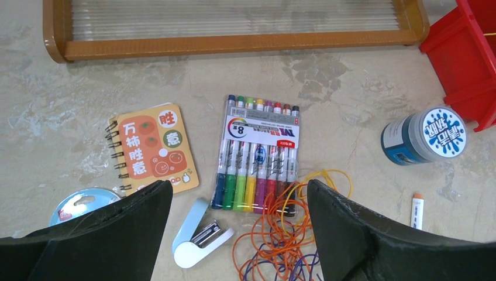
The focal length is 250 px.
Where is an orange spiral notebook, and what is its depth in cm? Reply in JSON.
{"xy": [153, 149], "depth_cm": 28.8}
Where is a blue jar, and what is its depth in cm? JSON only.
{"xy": [423, 134], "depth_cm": 28.4}
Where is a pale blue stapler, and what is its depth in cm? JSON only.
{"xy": [199, 235], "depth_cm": 27.0}
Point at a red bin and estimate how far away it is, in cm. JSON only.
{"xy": [462, 65], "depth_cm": 34.8}
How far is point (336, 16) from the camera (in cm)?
37.9
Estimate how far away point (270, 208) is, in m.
0.297
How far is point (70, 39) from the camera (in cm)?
29.9
